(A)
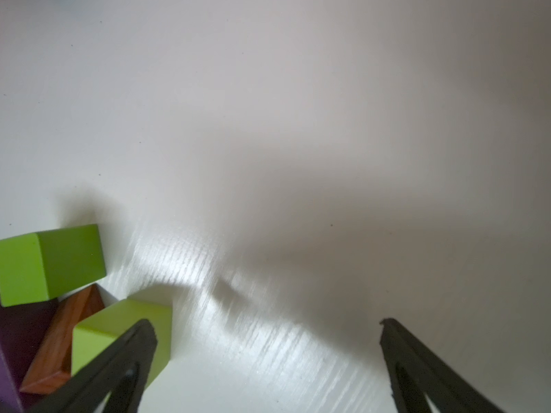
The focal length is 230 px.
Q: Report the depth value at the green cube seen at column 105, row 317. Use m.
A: 0.104
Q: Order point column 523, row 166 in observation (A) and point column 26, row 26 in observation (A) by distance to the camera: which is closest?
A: point column 523, row 166 in observation (A)
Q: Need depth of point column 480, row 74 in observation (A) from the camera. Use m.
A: 0.103
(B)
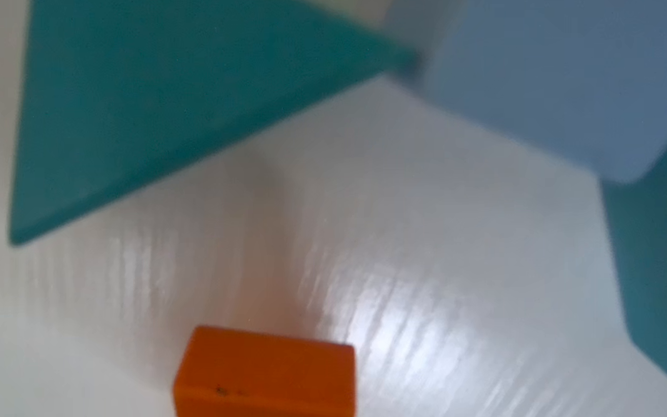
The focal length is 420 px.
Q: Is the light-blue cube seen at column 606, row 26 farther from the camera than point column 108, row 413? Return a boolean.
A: False
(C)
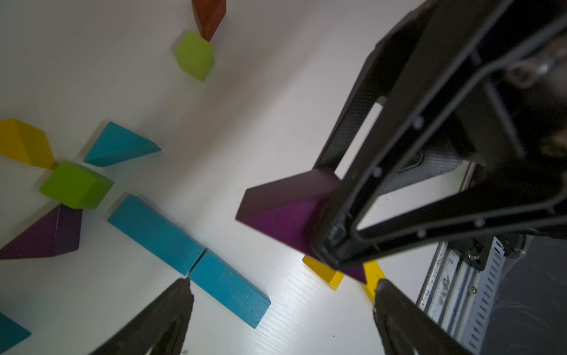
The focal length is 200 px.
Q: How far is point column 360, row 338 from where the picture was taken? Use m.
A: 0.255
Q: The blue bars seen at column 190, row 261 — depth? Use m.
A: 0.203
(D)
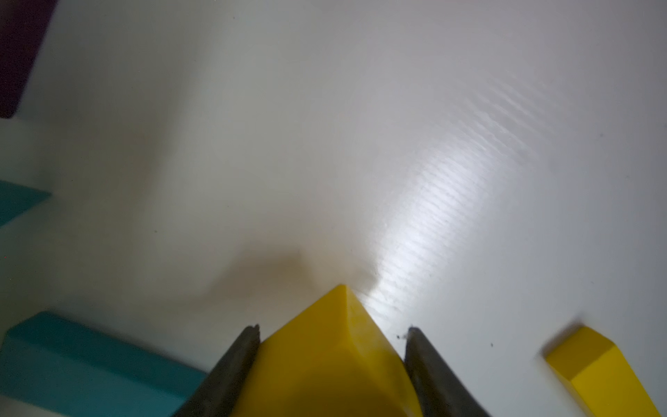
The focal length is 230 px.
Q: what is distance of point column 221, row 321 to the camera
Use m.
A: 0.115
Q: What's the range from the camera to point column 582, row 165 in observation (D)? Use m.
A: 0.113
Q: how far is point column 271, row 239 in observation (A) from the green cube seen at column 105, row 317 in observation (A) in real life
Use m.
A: 0.085
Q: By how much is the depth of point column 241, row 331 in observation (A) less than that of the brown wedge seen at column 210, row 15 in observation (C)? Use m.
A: 0.109
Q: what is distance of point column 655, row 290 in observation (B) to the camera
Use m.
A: 0.086
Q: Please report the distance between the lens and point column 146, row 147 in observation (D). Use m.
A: 0.097
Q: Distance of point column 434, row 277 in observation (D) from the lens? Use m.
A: 0.119
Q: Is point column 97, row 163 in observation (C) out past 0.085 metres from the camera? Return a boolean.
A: True
